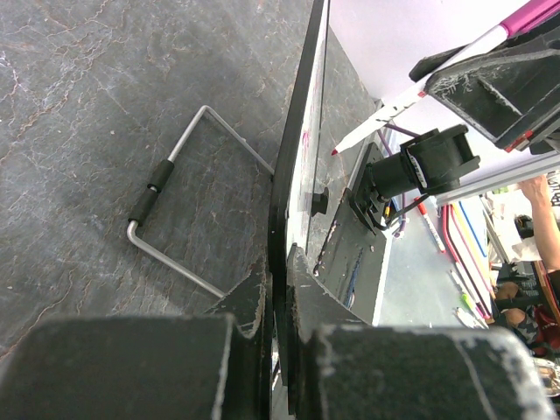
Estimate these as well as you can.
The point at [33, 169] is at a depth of 19.3 centimetres.
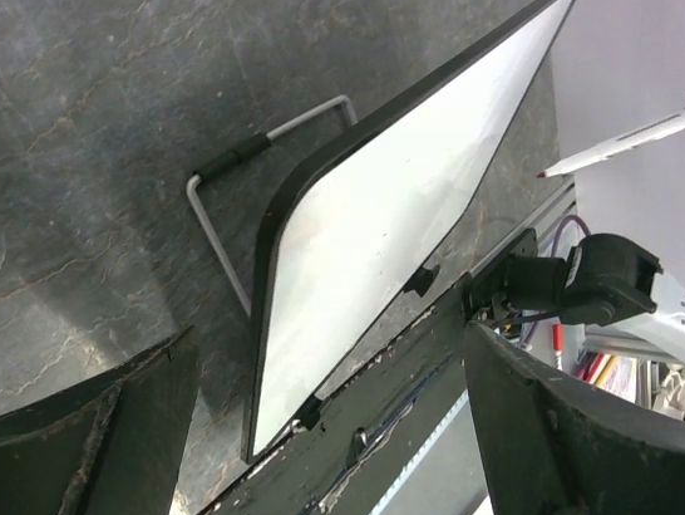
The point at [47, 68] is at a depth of 21.2 centimetres.
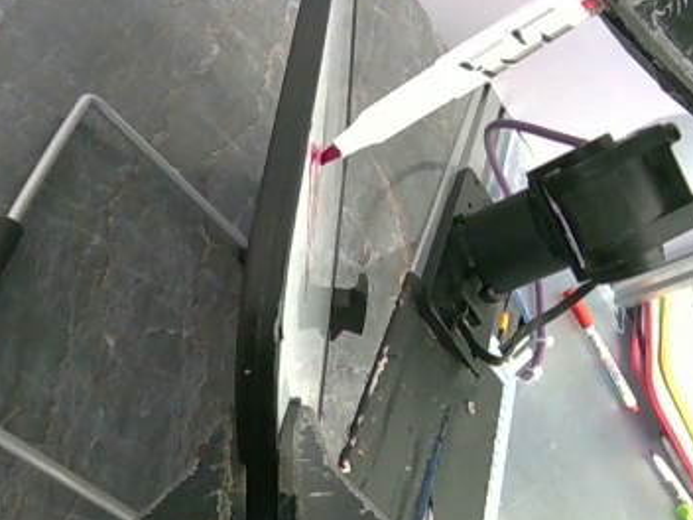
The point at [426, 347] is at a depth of 47.8 centimetres.
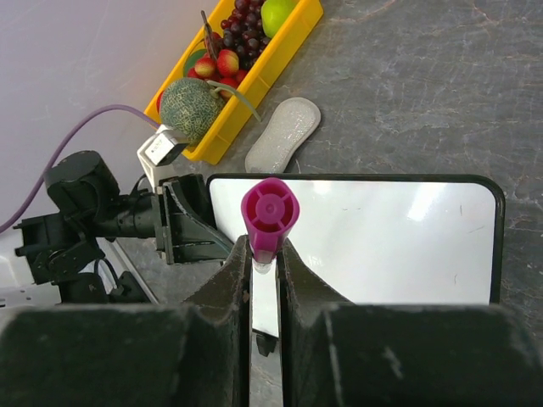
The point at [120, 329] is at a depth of 3.5 centimetres.
